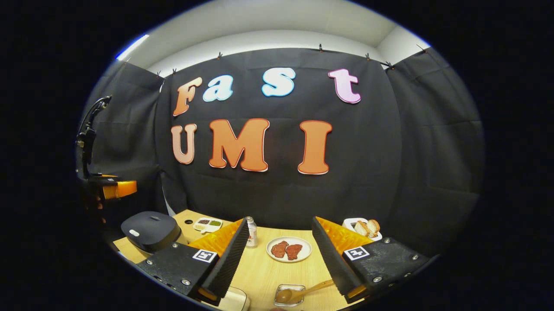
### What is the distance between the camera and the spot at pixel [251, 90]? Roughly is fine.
The spot at pixel [251, 90] sits about 69 cm away.

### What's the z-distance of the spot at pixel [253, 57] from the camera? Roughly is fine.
It's about 67 cm away.

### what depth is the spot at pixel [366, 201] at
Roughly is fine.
That's 64 cm.

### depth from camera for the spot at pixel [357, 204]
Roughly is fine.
Looks like 65 cm.

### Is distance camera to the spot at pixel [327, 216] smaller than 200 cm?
yes

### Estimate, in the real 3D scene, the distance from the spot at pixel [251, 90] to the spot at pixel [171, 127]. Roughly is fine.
68 cm or so.

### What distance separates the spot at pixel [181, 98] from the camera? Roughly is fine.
74 cm.

